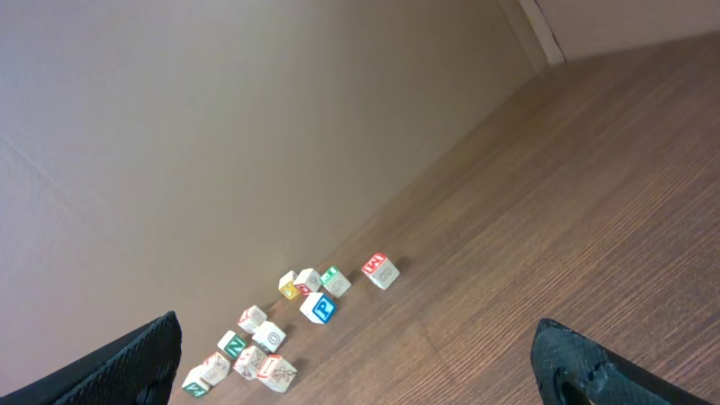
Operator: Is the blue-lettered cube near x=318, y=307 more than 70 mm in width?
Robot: no
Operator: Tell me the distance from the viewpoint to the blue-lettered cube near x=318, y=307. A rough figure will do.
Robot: 489 mm
